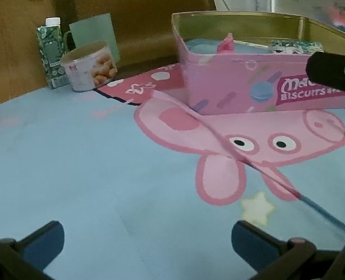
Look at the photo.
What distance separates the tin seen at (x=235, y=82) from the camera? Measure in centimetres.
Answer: 26.0cm
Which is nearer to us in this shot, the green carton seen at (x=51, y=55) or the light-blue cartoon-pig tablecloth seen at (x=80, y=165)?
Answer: The light-blue cartoon-pig tablecloth
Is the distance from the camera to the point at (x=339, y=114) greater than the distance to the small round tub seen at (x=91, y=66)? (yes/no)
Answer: No
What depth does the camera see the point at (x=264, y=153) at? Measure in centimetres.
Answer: 22.3cm
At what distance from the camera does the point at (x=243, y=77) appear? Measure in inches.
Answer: 10.1in
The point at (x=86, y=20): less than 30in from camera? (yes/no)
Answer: Yes
